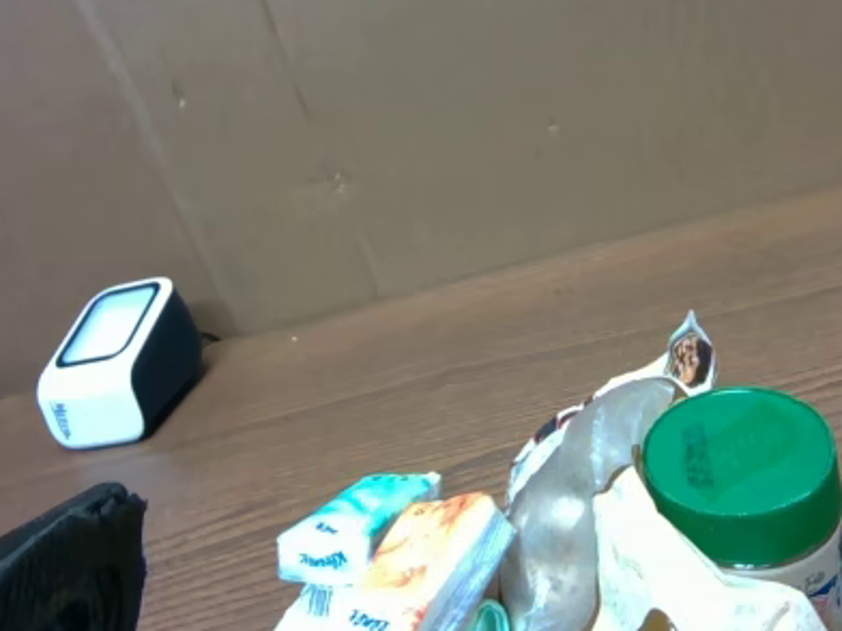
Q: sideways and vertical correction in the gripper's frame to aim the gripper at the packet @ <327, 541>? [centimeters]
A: Shift 8.2 centimeters to the left and 16.9 centimeters down.
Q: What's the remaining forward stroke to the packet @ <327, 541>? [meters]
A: 0.158 meters ahead.
